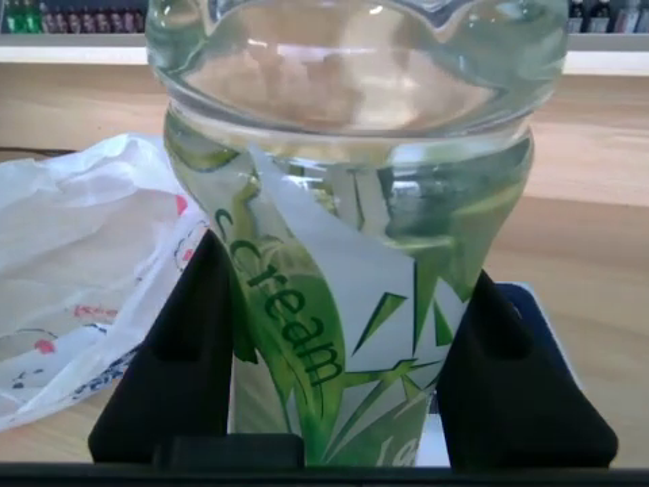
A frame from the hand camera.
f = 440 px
Prompt: Give me the range from the camera to the surface at (87,413).
Response: 10.6 inches

Prompt: Give me the range from the camera to the surface at (41,409).
Response: 9.5 inches

Prompt: Give me the range from the camera to the surface at (377,372).
Response: 3.4 inches

Prompt: Give me the range from the camera to the surface at (172,334).
Response: 3.2 inches

